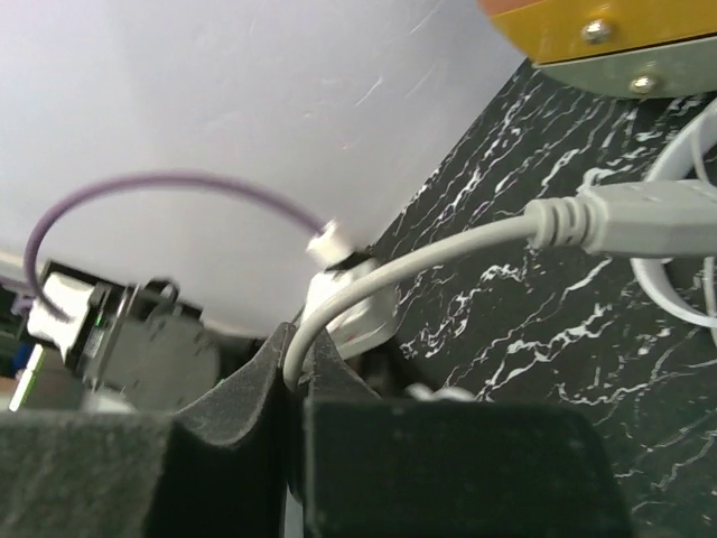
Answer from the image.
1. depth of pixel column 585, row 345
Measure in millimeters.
~470 mm.
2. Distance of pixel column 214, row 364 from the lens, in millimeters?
~251 mm.
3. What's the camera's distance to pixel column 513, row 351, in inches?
~21 in.
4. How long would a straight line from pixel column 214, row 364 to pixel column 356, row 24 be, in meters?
~0.59 m.
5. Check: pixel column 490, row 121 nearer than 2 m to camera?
Yes.
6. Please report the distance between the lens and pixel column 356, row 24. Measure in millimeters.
~684 mm.
